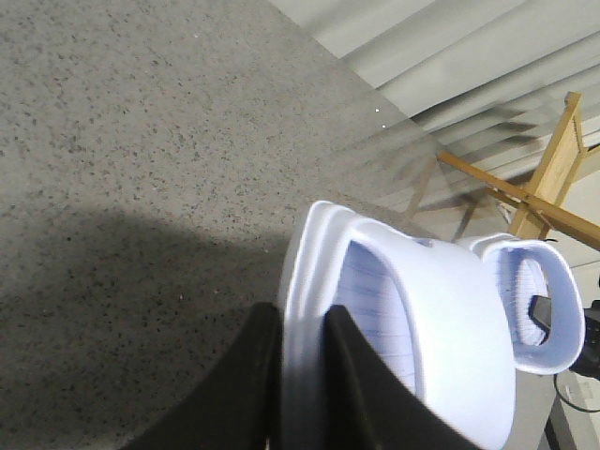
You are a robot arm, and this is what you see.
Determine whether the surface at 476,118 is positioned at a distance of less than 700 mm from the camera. No
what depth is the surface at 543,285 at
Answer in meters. The depth is 0.423 m.
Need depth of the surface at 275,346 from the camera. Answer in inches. Depth: 3.8 in.
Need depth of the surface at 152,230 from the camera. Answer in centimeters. About 26.1 cm.
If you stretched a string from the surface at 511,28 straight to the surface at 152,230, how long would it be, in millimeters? approx 646 mm
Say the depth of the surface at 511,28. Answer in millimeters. 690 mm.
